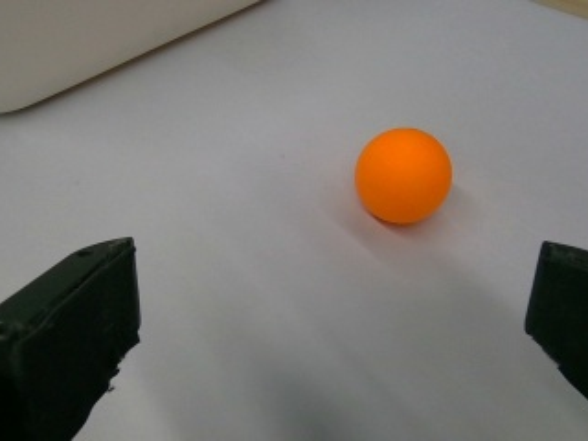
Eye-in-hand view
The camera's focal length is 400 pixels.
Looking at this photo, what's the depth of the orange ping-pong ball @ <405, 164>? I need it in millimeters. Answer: 157 mm
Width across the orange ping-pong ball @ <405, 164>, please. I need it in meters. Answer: 0.04 m
